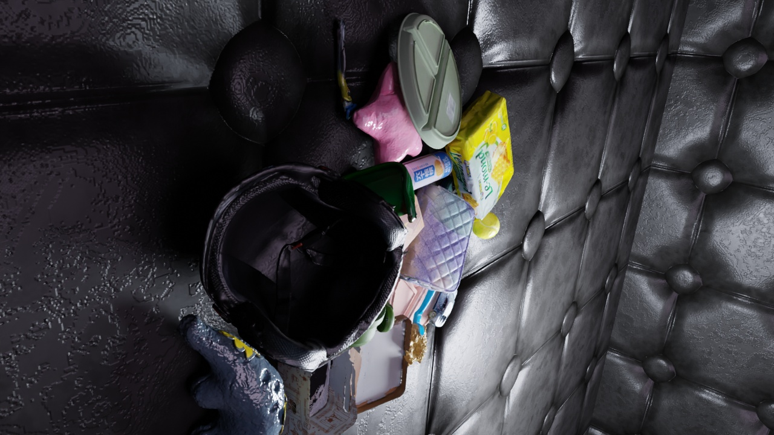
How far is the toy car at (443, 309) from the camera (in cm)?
122.0
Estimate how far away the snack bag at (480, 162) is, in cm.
113.6
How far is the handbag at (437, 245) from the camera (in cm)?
108.3
